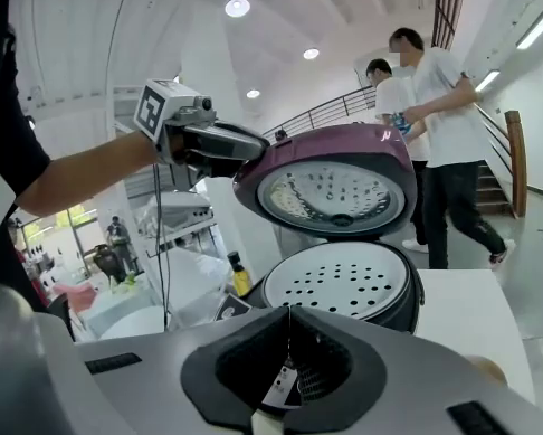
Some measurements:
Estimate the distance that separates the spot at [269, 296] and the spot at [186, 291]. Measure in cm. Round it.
About 108 centimeters
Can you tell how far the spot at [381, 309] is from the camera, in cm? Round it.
About 15 centimeters
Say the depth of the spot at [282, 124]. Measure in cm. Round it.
About 675 centimeters
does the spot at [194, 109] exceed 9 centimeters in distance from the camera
Yes
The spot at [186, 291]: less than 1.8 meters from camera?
Yes
